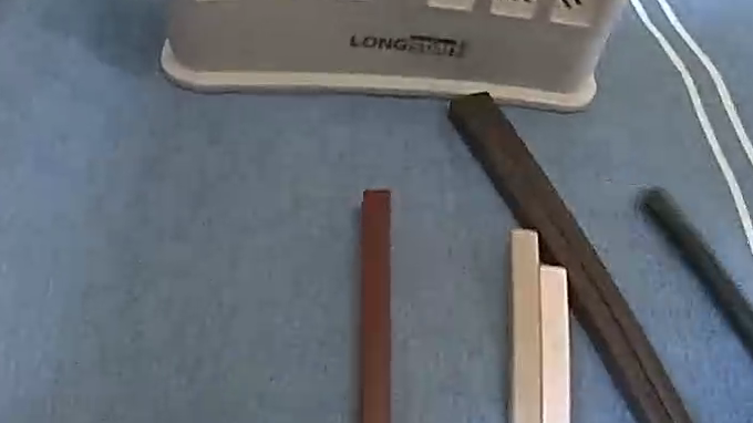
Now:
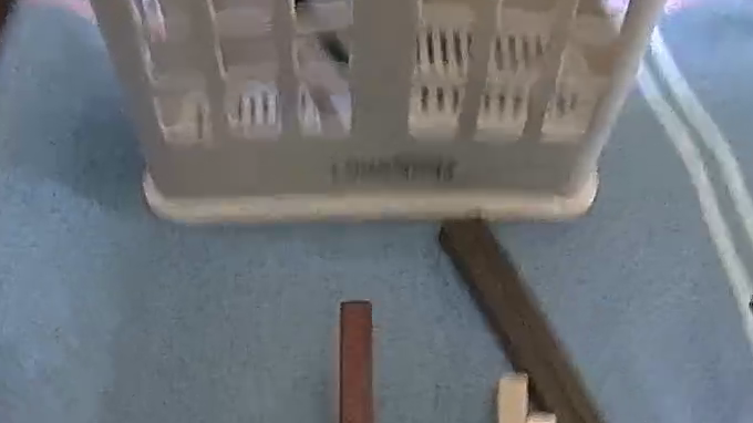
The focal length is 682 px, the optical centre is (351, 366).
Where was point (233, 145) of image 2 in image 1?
[259, 4]
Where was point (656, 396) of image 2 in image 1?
[655, 270]
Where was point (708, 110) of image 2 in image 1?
[697, 38]
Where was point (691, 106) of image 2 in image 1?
[681, 32]
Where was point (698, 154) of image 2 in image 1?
[688, 74]
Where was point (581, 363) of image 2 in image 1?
[585, 234]
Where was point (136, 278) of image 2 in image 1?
[153, 136]
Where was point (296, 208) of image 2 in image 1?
[311, 83]
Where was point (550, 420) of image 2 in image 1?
[562, 272]
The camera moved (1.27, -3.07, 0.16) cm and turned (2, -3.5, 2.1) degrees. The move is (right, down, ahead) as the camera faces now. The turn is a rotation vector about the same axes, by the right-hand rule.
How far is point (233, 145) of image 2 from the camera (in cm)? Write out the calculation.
In image 1: (259, 4)
Lens distortion: too large to triangulate
Estimated depth ~ 16.7 cm
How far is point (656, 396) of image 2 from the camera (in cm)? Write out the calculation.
In image 1: (655, 270)
Lens distortion: too large to triangulate
Estimated depth ~ 16.2 cm
